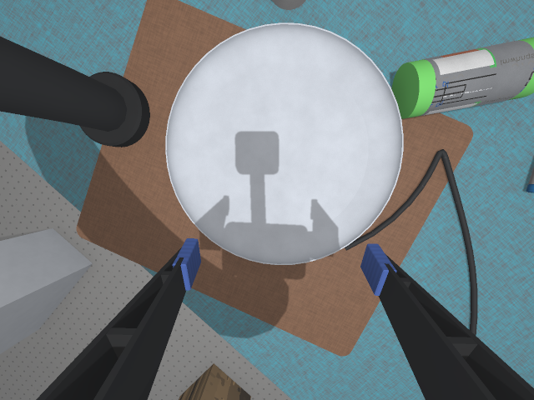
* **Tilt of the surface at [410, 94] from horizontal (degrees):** 90
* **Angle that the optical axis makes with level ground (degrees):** 82
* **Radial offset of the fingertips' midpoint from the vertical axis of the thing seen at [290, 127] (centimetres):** 6.9
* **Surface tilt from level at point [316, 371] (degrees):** 0
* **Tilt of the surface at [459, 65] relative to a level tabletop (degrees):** 18
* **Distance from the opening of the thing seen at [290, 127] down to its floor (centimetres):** 2.2
